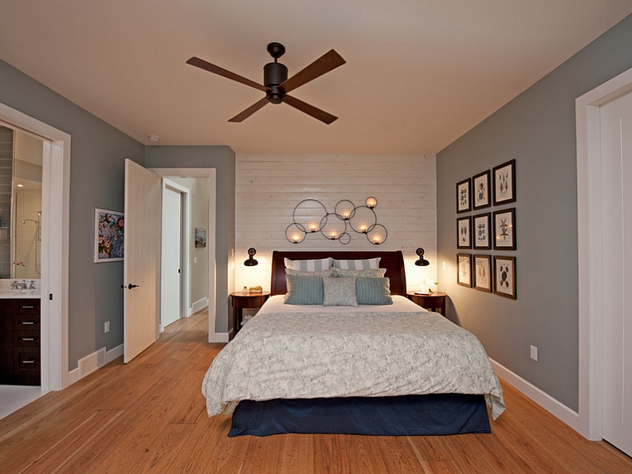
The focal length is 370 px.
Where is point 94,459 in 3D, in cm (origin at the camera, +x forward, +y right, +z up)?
(226, -135, -135)

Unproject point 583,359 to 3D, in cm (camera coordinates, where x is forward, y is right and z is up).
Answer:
(250, 180, -83)

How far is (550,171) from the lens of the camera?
9.45 feet

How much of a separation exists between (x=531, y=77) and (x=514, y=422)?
2.66m

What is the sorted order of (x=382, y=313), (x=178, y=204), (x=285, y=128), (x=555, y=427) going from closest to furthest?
(x=555, y=427)
(x=382, y=313)
(x=285, y=128)
(x=178, y=204)

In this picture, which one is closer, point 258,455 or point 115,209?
point 258,455

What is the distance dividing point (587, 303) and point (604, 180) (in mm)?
820

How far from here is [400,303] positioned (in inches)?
162

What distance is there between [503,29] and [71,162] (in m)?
3.70

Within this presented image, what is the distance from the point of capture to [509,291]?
11.3 feet

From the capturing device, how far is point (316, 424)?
258 cm

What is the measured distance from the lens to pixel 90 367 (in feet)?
12.3

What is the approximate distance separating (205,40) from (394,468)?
9.53ft

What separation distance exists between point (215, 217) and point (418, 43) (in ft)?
10.9

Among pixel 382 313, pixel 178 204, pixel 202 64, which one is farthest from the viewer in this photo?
pixel 178 204

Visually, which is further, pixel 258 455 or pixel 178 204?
pixel 178 204

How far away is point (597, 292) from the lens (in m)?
2.44

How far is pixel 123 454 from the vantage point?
7.60ft

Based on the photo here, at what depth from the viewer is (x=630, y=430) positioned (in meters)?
2.25

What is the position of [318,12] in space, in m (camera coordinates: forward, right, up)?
(2.13, 0.01, 1.29)

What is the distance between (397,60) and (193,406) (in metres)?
3.10

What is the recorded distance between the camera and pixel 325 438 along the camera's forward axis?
2.51 meters
